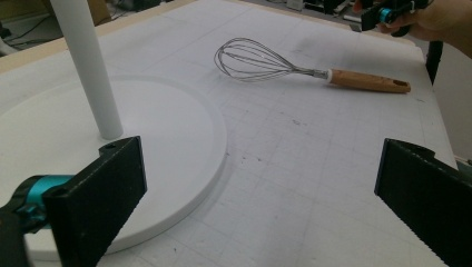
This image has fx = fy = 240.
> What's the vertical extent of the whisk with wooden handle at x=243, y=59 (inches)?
Its top is 0.8 in up.
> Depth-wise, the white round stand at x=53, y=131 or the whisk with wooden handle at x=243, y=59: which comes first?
Should be the white round stand.
